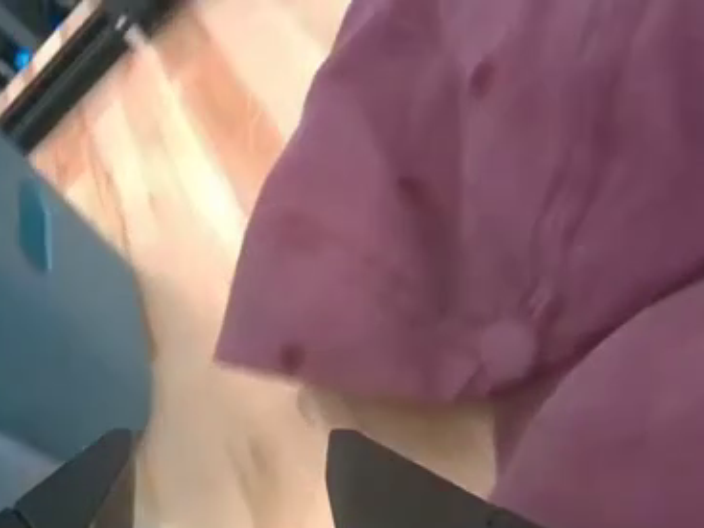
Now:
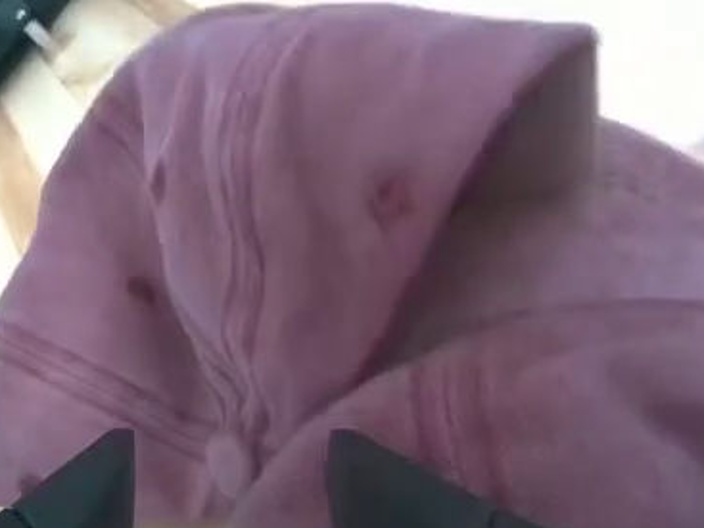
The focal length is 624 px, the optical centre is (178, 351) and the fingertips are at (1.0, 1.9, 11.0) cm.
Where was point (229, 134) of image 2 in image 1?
[599, 29]
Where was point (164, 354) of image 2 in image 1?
[426, 250]
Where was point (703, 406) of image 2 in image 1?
out of view
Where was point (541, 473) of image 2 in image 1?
out of view
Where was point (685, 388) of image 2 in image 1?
out of view
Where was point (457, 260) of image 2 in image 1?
out of view
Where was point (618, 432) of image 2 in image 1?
out of view
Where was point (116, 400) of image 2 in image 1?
[382, 286]
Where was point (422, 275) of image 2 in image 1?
out of view
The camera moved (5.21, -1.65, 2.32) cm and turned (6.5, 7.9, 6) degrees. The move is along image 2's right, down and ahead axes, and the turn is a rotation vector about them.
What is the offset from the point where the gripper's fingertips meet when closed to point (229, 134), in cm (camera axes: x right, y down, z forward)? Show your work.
In image 1: (599, 29)
Lens distortion: small
Without the rotation = (599, 29) rotated by (-6.5, -7.9, -6) degrees = (440, 101)
Shift in x = 440 - 229 = 211 px
Pixels from centre = 440 - 178 = 262 px
Depth = (focal length * move right - pixels from centre * move ahead) / shift = (624 * 5.21 - 262 * 2.32) / 211 = (3251.04 - 607.84) / 211 = 2643.2 / 211 = 12.5 cm
Right of the camera = (x - centre x) * depth / focal length = (229 - 178) * 12.5 / 624 = 1.0 cm
Down from the camera = (y - centre y) * depth / focal length = (134 - 351) * 12.5 / 624 = -4.3 cm
Offset = (right, down, depth) - fingertips = (1.0, -4.3, 12.5) - (1.0, 1.9, 11.0) = (0.0, -6.2, 1.5) cm
If I closed now, would that point be between the fingertips? no
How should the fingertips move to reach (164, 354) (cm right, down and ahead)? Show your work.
In image 1: (426, 250)
Lens distortion: small
Without the rotation = (426, 250) rotated by (-6.5, -7.9, -6) degrees = (321, 305)
Shift in x = 321 - 164 = 157 px
Pixels from centre = 321 - 178 = 143 px
Depth = (focal length * move right - pixels from centre * move ahead) / shift = (624 * 5.21 - 143 * 2.32) / 157 = (3251.04 - 331.76) / 157 = 2919.28 / 157 = 18.6 cm
Right of the camera = (x - centre x) * depth / focal length = (164 - 178) * 18.6 / 624 = -0.4 cm
Down from the camera = (y - centre y) * depth / focal length = (354 - 351) * 18.6 / 624 = 0.1 cm
Offset = (right, down, depth) - fingertips = (-0.4, 0.1, 18.6) - (1.0, 1.9, 11.0) = (-1.4, -1.8, 7.6) cm
If I closed now, would that point be between the fingertips? no
